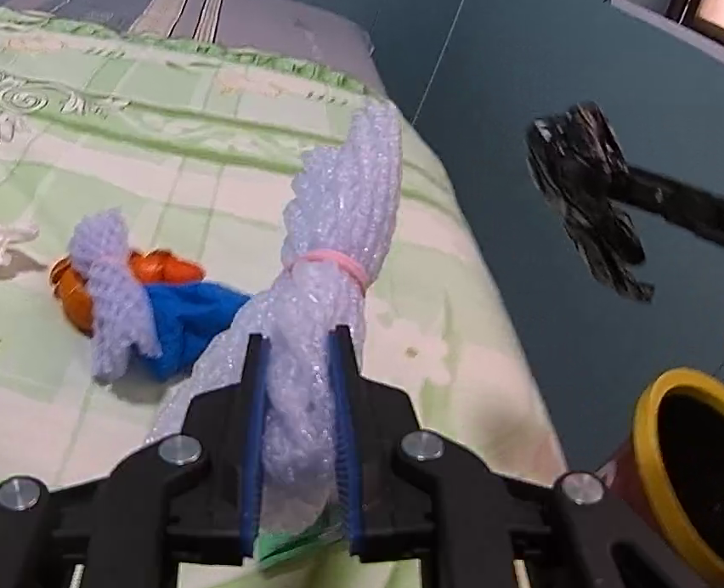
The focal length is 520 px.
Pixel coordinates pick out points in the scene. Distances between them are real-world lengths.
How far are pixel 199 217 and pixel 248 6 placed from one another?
3.584 feet

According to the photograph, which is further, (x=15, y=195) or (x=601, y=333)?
(x=601, y=333)

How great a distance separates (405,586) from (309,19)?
4.735ft

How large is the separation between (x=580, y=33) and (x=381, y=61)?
889 millimetres

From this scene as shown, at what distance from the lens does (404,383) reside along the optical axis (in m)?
0.39

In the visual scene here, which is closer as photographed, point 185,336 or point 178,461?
point 178,461

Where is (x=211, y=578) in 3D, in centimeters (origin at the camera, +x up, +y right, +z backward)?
(-15.2, -7.3, -23.8)

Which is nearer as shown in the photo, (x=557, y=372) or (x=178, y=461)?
(x=178, y=461)

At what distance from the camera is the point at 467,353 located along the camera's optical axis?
0.44 m

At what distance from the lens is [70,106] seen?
1.762 ft

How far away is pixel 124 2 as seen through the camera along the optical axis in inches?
40.64

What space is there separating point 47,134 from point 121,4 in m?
0.77

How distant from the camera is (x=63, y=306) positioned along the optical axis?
13.04 inches

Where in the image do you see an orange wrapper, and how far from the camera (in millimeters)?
(166,270), 364 millimeters

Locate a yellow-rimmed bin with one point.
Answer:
(701, 484)

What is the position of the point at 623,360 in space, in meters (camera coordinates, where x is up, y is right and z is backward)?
(-0.122, 0.435, -0.789)

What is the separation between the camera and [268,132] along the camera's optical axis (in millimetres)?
618

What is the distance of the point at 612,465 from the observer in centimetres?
47.2

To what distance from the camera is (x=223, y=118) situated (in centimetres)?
61.7

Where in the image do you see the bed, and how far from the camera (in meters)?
(450,322), 0.460 meters
